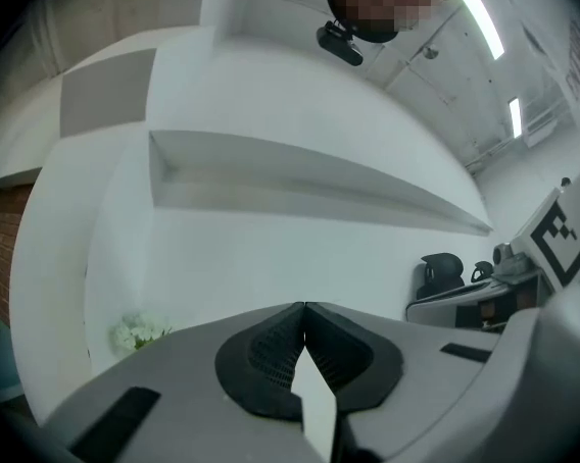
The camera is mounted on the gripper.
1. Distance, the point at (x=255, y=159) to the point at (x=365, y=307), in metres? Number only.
0.611
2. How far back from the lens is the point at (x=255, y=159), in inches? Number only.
17.1
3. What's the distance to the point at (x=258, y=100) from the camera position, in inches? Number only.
16.2
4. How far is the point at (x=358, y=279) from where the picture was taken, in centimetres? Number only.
50.6
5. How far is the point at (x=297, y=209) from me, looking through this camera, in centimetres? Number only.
52.0
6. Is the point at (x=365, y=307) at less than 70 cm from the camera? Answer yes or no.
yes
